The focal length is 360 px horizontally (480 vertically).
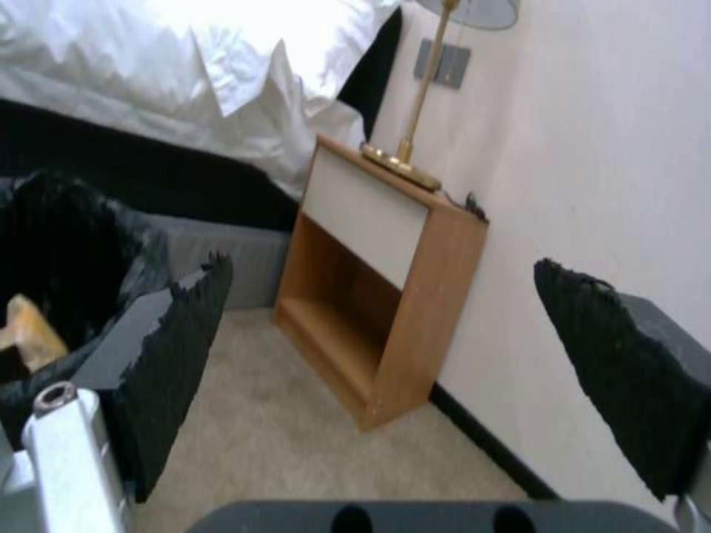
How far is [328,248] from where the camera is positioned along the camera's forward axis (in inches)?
44.53

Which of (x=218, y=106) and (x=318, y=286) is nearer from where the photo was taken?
(x=218, y=106)

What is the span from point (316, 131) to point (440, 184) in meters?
0.391

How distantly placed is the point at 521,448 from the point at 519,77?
74.1 centimetres

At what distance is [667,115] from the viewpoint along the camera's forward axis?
76.0 cm

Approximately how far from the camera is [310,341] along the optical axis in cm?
97.3

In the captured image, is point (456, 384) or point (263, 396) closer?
point (263, 396)

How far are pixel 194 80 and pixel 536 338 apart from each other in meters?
0.912

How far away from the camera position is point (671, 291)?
746 mm

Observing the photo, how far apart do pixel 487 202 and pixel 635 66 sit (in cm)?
38.9

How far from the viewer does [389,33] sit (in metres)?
1.216

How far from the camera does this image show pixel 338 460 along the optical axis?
744 millimetres

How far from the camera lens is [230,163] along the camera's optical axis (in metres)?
0.915

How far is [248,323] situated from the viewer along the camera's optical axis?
1017 mm

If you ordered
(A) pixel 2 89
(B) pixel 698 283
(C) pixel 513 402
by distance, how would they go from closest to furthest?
(A) pixel 2 89 → (B) pixel 698 283 → (C) pixel 513 402

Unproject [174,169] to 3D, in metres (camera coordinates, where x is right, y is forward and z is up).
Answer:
(-0.417, 0.821, 0.174)

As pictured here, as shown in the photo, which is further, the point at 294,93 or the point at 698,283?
the point at 294,93

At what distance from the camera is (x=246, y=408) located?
2.483 feet

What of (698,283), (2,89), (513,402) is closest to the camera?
(2,89)

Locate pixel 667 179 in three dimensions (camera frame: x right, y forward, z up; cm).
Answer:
(65.8, 75.6, 14.5)

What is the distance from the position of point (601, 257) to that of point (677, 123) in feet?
0.808

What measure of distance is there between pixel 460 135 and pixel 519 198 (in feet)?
0.783

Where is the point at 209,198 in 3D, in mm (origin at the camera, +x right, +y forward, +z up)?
(-371, 910, 137)
